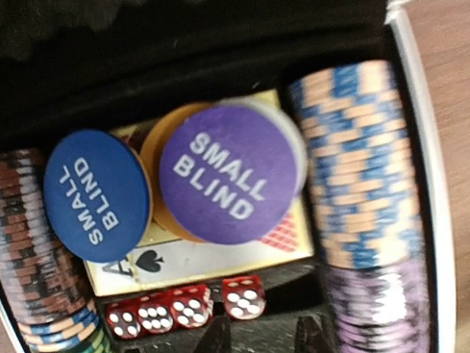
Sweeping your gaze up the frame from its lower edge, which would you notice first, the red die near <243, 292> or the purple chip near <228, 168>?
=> The red die
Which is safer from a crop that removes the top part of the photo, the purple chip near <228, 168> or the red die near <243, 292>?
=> The red die
